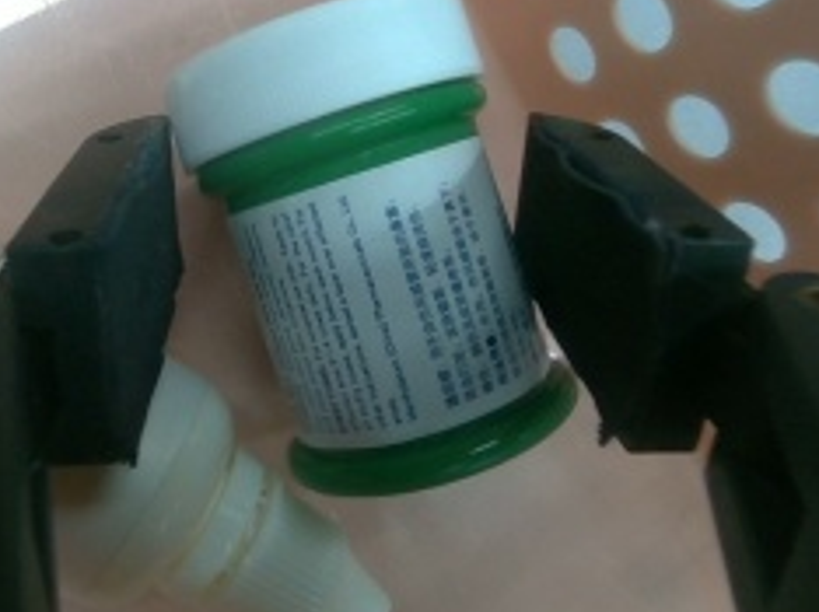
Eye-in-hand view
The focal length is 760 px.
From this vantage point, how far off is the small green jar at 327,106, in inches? The depth is 3.5 inches.
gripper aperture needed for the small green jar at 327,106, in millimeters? roughly 32 millimeters
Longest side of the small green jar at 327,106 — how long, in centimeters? I'd put the small green jar at 327,106 at 5.6 centimeters.
